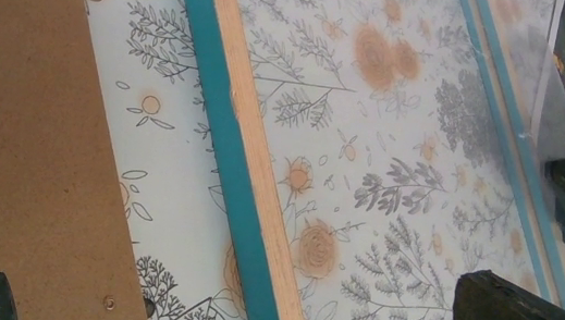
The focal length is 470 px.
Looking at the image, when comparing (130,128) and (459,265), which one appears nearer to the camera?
(130,128)

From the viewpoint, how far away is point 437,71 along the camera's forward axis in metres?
0.383

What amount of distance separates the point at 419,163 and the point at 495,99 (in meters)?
0.167

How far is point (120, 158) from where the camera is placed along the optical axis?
17.8 centimetres

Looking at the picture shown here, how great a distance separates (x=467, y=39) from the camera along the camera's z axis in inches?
17.28

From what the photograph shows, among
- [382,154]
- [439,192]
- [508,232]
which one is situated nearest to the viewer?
[382,154]

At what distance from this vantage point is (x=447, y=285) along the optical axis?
1.089 feet

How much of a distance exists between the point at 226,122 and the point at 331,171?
0.082m

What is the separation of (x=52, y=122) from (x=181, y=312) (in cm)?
8.9

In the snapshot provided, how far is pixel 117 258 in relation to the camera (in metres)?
0.165

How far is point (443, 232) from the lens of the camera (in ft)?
1.119

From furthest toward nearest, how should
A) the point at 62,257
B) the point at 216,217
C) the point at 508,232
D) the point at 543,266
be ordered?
1. the point at 543,266
2. the point at 508,232
3. the point at 216,217
4. the point at 62,257

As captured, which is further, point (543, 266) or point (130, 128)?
point (543, 266)

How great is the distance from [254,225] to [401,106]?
17.2cm

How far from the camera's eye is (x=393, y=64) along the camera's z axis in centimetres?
33.9

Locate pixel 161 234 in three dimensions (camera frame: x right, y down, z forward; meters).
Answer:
(-0.048, 0.030, 0.185)

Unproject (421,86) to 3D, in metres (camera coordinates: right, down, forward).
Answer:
(0.101, -0.055, 0.361)

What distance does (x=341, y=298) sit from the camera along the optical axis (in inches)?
10.00

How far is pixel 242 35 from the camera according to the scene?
0.701 feet

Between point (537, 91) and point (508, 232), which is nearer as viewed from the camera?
point (508, 232)

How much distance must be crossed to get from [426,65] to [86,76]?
0.276m

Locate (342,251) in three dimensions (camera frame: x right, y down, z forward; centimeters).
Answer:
(3.1, 4.9, 26.2)

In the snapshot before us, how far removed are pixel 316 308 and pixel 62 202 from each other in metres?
0.137
